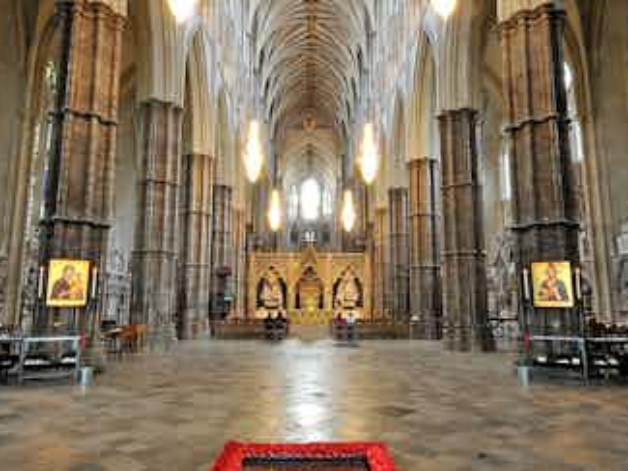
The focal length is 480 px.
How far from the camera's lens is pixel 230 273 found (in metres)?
27.8

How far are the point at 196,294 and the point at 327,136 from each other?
119ft

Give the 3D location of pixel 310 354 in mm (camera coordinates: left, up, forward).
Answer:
(149, -3455, 13951)

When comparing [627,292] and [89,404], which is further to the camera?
[627,292]

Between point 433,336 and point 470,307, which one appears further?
point 433,336

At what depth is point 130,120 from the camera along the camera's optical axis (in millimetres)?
26151

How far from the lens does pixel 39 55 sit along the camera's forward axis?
61.7 feet

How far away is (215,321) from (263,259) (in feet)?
50.4

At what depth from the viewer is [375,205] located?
102ft

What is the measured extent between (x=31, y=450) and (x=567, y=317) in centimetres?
993

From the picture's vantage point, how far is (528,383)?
871 centimetres

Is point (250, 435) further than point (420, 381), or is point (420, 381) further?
point (420, 381)

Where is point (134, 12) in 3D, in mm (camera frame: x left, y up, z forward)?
(6349, 7845, 16421)

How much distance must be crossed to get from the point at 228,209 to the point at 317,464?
2489cm

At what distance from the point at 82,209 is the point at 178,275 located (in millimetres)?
10504

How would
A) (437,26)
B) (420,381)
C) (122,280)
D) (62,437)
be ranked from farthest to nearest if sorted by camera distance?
(122,280)
(437,26)
(420,381)
(62,437)

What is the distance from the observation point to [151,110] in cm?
1632

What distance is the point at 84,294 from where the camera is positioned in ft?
33.3

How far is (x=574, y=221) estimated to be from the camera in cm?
1071

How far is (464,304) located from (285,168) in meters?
40.5

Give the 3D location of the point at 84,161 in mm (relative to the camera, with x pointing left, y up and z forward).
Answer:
(5297, 1711, 10755)

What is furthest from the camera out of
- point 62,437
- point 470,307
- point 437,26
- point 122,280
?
point 122,280

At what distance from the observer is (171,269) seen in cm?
1620
